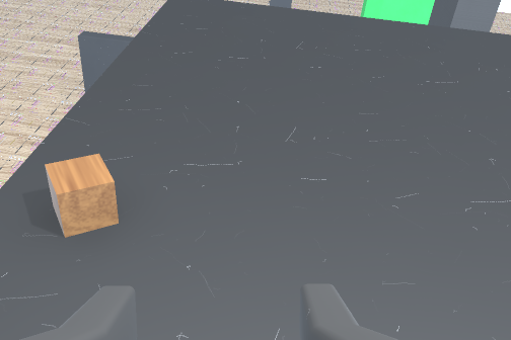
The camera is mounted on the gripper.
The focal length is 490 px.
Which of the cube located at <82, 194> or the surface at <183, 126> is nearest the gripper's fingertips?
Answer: The cube located at <82, 194>.
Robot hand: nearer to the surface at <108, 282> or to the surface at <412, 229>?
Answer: That would be the surface at <108, 282>.
